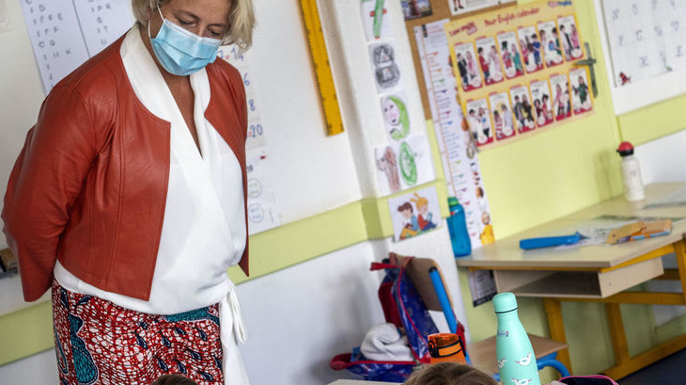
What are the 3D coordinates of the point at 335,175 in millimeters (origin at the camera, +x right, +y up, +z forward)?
(-24, 59, 3629)

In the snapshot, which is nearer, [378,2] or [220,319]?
[220,319]

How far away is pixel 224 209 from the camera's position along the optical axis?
239 cm

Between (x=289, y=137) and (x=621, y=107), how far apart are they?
1681mm

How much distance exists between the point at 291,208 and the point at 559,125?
1327 mm

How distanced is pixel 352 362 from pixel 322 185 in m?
0.64

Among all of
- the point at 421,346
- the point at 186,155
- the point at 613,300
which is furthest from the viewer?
the point at 613,300

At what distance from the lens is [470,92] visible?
13.1ft

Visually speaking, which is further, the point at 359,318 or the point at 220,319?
the point at 359,318

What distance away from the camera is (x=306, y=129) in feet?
11.7

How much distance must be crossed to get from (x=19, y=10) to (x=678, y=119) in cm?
295

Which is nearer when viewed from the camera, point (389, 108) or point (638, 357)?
point (389, 108)

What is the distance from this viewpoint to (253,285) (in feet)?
11.1

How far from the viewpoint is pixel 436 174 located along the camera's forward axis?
3.81 metres

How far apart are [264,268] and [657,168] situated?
208 cm

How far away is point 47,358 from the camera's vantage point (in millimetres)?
3001

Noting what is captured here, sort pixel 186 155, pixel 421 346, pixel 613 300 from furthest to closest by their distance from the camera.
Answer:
pixel 613 300 > pixel 421 346 > pixel 186 155

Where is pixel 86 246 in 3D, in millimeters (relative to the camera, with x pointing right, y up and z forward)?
(-558, -117, 2285)

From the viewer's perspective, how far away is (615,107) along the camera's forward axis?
4.44 m

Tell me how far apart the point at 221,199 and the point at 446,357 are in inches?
24.9

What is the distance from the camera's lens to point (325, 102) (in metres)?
3.58

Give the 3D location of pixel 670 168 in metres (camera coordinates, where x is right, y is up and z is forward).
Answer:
(1.49, 0.11, 4.65)

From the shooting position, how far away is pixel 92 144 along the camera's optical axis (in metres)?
2.21
